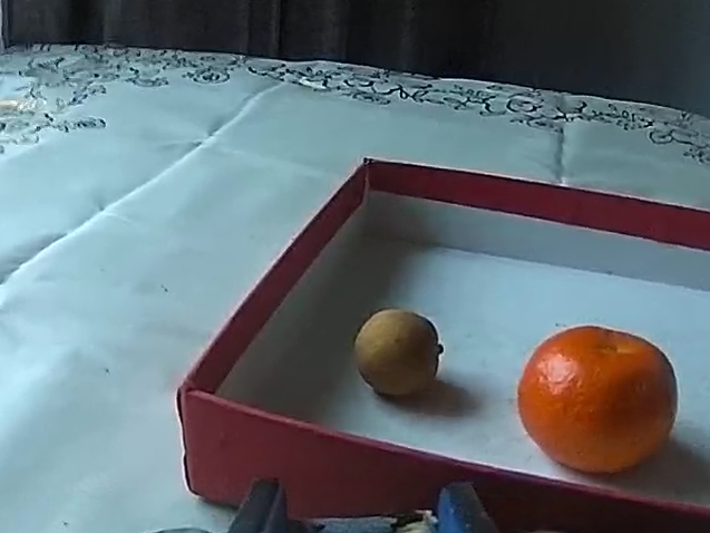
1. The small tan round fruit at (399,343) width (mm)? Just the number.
25
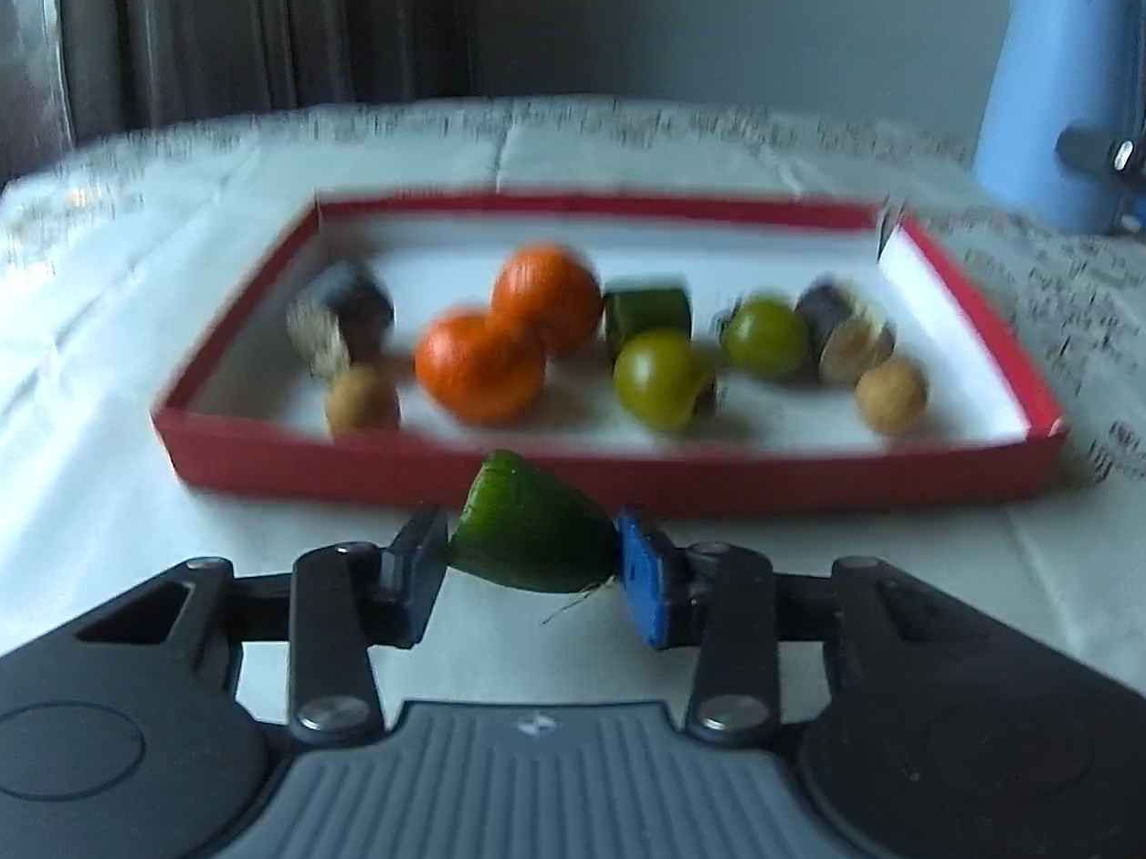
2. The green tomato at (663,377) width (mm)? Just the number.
35
